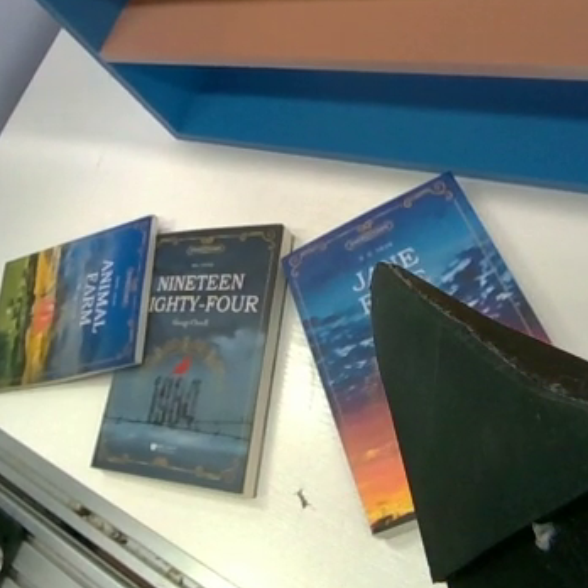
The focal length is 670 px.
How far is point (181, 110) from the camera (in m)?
0.675
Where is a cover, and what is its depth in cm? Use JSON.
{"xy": [70, 313], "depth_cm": 62.6}
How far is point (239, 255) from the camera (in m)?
0.553
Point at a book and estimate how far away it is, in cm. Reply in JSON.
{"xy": [186, 414], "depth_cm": 51.0}
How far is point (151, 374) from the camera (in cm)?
54.6
